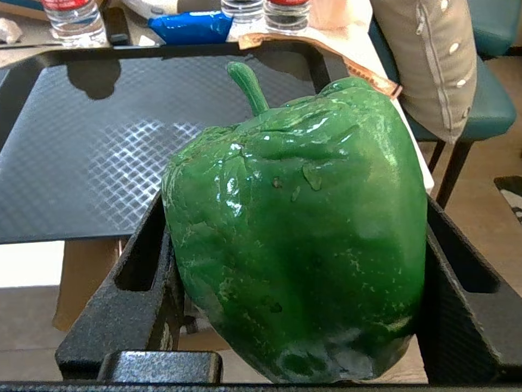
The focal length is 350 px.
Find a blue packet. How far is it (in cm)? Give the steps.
Pixel: (190, 28)
Edges: (153, 30), (230, 26)
Apparent span = sqrt((230 - 153)**2 + (30 - 26)**2) = 77 px
Physical span ~ 10.5 cm
Depth = focal length * physical span / apparent span = 350 * 10.5 / 77 = 47.7 cm
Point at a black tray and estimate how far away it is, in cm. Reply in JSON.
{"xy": [79, 118], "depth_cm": 41.6}
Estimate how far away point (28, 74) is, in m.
0.46
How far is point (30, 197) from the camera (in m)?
0.34
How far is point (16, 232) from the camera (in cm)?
31.9
